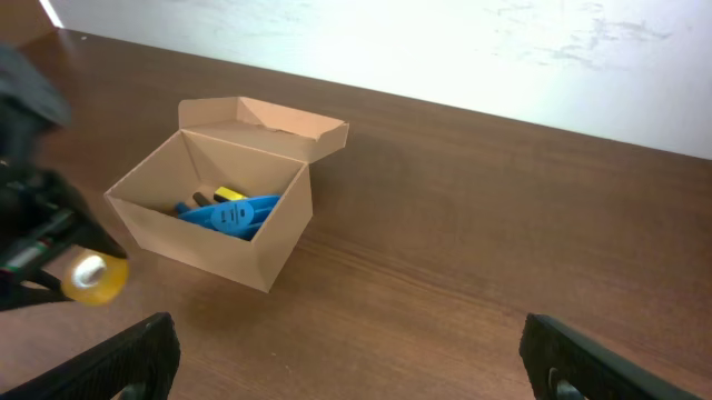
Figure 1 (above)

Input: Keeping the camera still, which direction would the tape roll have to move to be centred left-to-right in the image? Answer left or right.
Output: Right
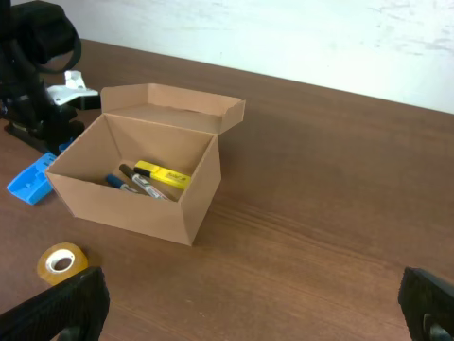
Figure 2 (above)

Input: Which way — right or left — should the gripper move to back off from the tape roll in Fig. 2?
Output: Right
